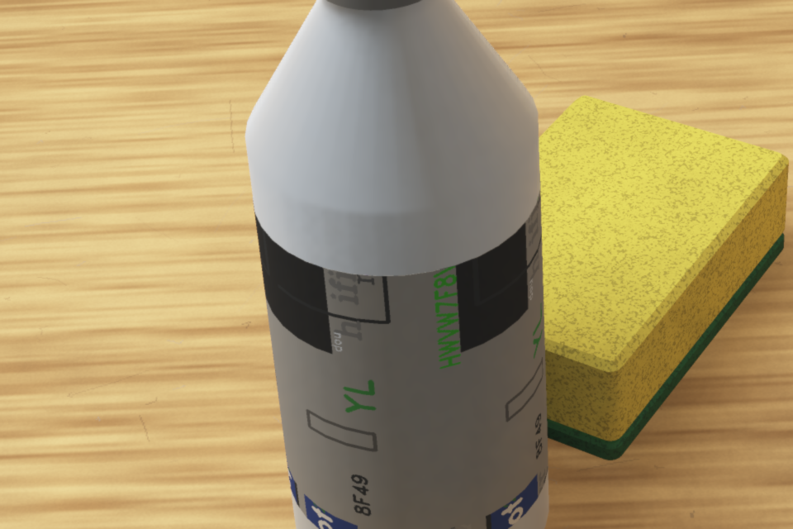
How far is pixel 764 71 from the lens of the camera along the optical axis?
0.712m

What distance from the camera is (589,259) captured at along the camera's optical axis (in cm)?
58.6

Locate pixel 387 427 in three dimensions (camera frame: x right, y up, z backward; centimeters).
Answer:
(-0.2, -3.8, -50.5)

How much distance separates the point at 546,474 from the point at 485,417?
0.155ft

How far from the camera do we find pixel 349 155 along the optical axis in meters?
0.465

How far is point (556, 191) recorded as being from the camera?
61.1cm

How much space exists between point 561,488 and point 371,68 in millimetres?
153

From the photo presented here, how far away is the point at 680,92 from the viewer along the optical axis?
2.314ft

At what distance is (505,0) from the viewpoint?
756 mm

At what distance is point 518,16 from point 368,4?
0.299 meters

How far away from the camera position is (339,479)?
20.54 inches

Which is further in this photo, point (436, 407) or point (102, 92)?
point (102, 92)

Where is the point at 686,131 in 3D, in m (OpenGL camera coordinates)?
(0.084, 0.038, -0.630)

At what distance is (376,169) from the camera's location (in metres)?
0.464

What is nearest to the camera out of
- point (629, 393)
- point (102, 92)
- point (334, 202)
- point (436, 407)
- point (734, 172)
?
point (334, 202)

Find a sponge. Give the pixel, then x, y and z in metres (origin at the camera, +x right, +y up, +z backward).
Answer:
(643, 259), at (0.066, 0.001, -0.585)

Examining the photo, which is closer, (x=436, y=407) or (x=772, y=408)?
(x=436, y=407)

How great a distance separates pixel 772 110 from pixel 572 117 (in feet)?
0.289
